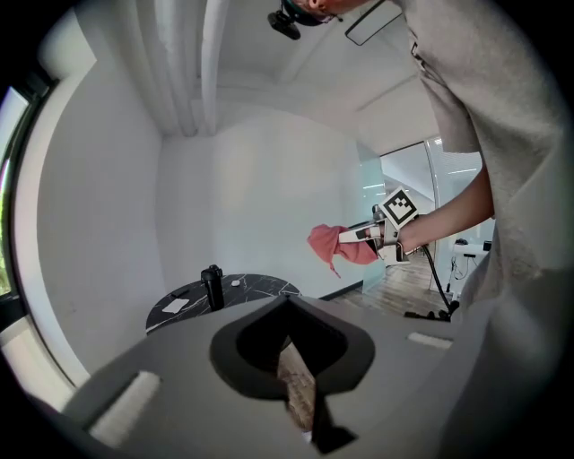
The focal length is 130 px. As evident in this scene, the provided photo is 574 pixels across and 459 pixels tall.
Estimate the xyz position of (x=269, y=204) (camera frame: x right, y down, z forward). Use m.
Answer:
(-0.168, -0.227, 1.297)

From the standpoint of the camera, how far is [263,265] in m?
1.289

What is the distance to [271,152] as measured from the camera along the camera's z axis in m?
1.292

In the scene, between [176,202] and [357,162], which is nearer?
[176,202]

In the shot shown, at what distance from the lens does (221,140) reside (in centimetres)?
109.7

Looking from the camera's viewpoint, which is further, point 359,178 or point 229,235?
point 359,178

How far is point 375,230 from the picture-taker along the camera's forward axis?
0.863 feet

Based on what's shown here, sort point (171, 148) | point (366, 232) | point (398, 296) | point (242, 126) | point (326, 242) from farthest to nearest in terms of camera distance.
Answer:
point (398, 296) → point (242, 126) → point (171, 148) → point (326, 242) → point (366, 232)

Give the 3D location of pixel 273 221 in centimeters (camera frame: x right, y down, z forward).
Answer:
(-13.4, -6.1, 131.7)

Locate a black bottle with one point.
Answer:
(211,288)

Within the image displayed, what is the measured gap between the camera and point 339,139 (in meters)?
1.701

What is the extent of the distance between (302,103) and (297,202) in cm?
126.4

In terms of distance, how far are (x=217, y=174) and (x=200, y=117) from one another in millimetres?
569

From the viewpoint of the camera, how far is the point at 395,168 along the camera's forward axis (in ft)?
7.251

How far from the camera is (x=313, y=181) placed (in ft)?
4.933

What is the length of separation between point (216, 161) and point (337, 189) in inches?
56.28

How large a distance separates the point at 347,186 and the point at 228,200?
5.008 feet

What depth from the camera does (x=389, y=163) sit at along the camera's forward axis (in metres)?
2.190
